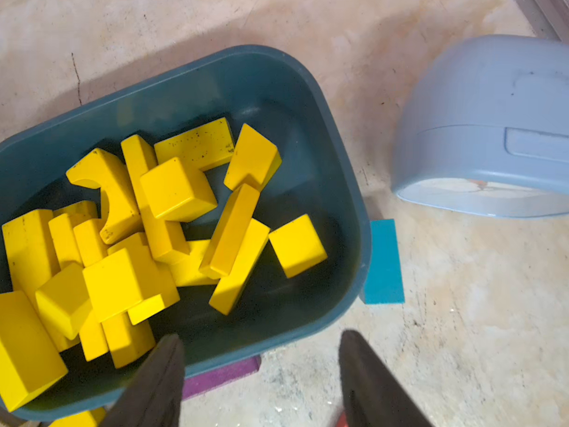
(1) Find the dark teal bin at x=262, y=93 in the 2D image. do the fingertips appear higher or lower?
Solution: lower
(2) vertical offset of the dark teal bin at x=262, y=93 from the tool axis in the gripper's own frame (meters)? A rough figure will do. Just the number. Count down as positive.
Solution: -0.04
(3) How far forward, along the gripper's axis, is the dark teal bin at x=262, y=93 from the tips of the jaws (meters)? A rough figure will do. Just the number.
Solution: 0.17
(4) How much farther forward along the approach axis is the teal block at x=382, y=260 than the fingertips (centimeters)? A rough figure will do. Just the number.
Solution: 10
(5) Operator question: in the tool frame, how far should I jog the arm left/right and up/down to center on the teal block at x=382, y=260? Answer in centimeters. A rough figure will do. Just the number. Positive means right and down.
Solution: [8, 5]
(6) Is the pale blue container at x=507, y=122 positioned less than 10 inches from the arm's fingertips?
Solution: yes
